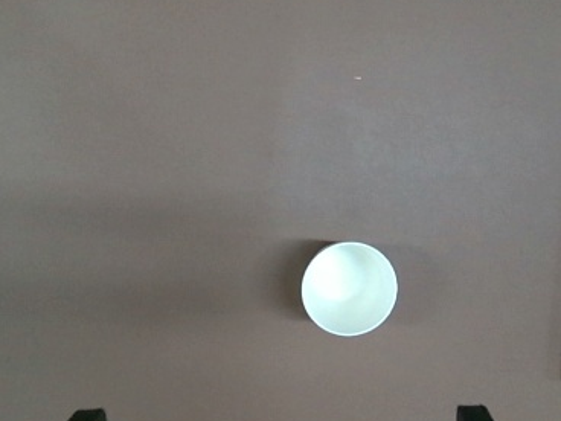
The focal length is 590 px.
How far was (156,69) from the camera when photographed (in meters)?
0.539

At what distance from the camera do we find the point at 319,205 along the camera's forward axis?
0.546 metres

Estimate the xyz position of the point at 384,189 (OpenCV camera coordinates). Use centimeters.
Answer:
(9.8, -1.9, 54.5)

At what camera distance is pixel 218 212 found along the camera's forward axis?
1.793 ft

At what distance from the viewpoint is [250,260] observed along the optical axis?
0.549m

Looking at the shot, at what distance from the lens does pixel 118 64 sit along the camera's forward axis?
21.24 inches

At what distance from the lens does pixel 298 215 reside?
0.547 meters

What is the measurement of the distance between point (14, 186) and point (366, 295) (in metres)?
0.331

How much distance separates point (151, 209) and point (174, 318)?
10.2 cm

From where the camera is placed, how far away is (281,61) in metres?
0.539

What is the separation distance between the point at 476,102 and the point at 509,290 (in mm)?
181

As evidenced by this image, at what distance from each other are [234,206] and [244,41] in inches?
5.92

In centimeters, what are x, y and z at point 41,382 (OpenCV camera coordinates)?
(-21.7, 15.7, 55.5)

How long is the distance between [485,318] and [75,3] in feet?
1.561

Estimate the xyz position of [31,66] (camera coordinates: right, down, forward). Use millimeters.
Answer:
(-223, -129, 540)

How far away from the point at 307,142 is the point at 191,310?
188 mm

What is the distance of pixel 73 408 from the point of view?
55.6cm

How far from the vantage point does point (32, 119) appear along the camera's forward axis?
1.779 feet
